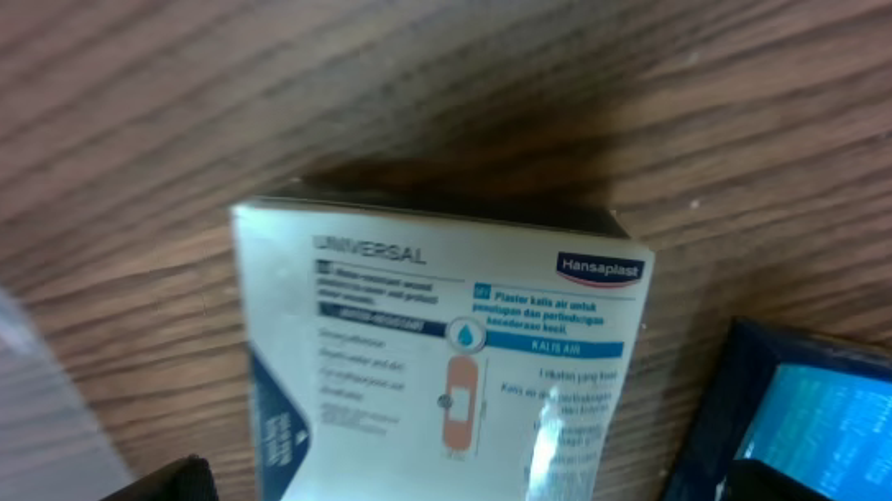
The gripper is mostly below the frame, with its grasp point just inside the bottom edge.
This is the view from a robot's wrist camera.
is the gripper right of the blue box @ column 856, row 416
no
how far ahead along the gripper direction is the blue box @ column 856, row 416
Along where the gripper points, the separation between its tips and the blue box @ column 856, row 416 is 1.1 inches.
